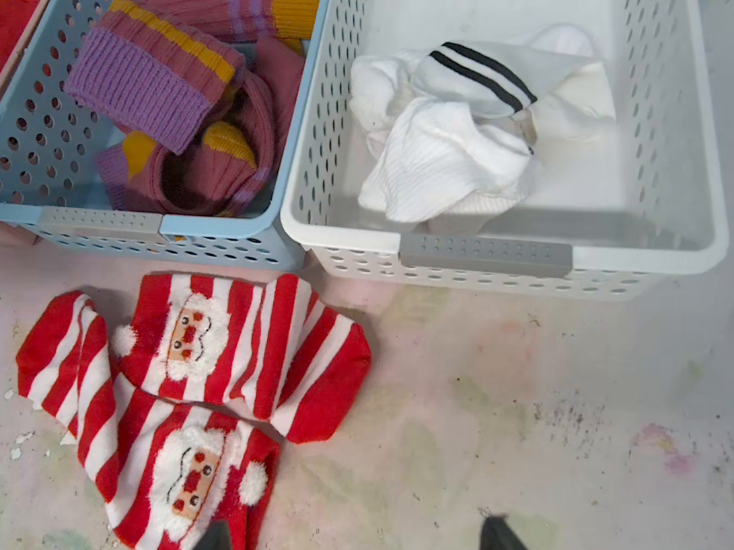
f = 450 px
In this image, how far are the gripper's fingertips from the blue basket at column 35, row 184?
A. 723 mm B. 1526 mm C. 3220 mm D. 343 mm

D

